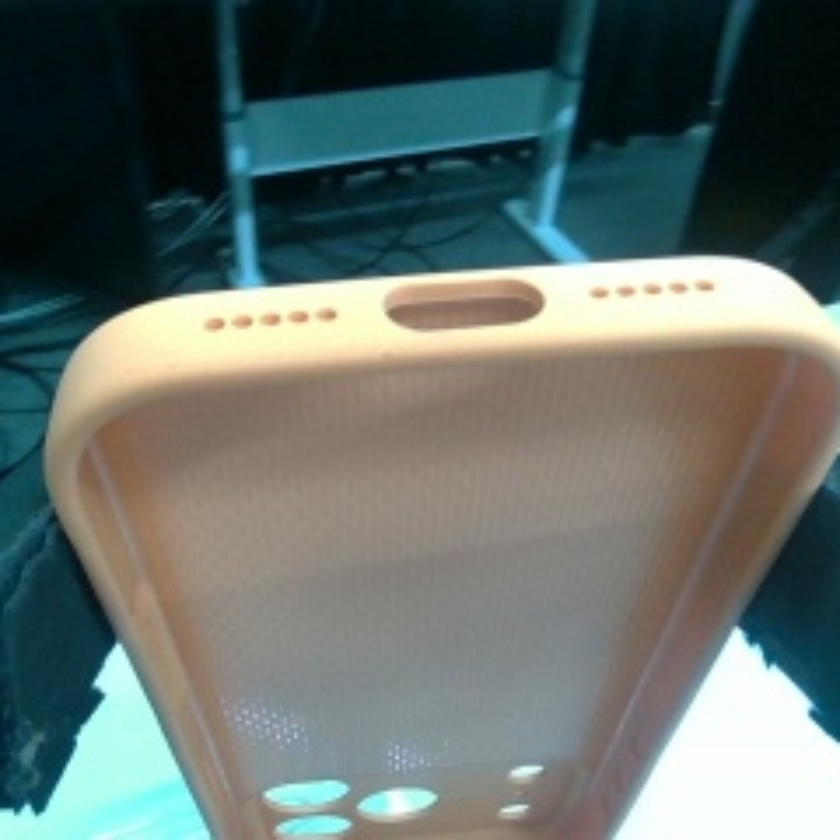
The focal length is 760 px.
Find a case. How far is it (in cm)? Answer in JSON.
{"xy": [446, 561], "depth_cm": 8.5}
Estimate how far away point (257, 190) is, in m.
1.856
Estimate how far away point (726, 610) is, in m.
0.086
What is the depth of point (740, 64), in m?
1.325
